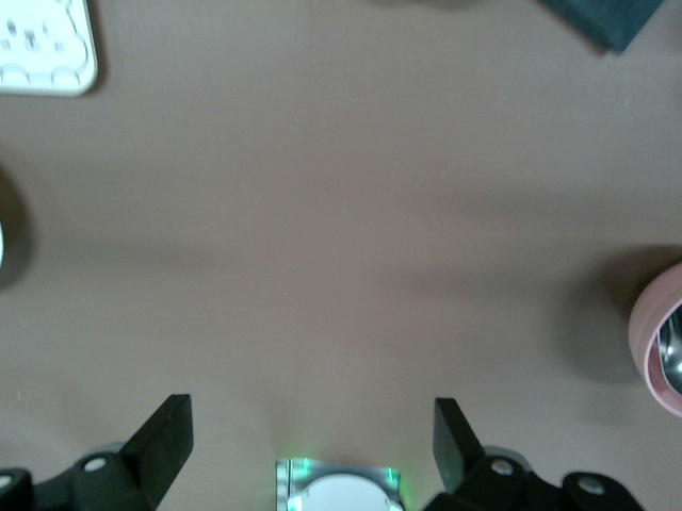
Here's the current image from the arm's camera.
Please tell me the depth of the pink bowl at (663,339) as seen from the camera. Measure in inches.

17.9 inches

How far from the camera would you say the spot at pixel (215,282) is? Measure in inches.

20.6 inches

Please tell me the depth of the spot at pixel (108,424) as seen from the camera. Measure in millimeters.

629 millimeters

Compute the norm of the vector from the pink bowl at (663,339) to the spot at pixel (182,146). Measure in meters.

0.578 meters

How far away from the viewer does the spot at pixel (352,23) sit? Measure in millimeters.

404 millimeters

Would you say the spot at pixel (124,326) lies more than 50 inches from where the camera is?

no

